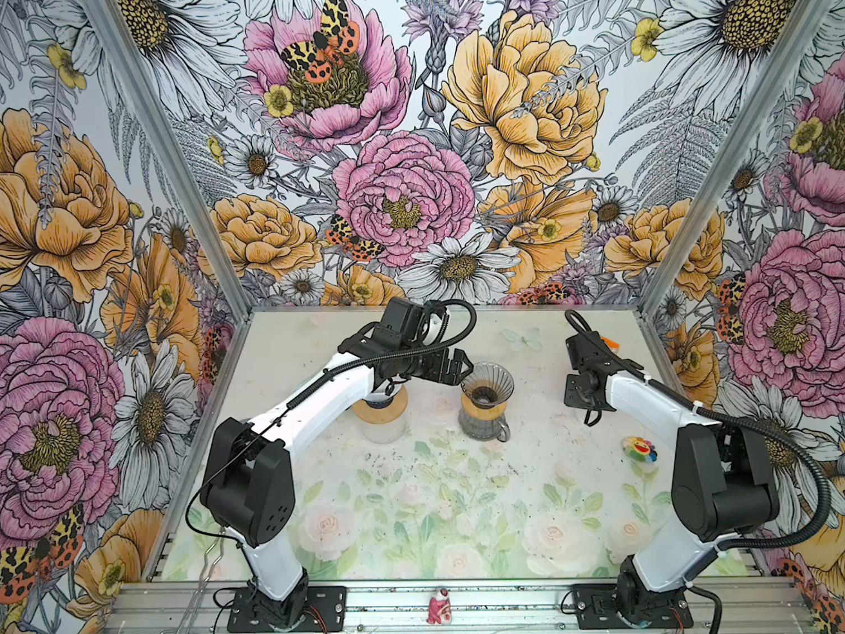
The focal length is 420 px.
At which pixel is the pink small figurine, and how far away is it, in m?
(440, 608), 0.718 m
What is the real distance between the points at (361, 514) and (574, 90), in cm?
95.4
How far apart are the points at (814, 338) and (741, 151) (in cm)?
42.8
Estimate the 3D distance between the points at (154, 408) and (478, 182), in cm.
85.9
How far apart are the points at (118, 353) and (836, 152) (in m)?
1.286
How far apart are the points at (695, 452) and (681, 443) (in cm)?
2.1
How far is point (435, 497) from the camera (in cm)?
88.7
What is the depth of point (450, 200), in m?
1.017
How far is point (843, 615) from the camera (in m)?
0.694
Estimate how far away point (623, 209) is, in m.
1.035
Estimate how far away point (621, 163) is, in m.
0.955
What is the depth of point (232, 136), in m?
0.900
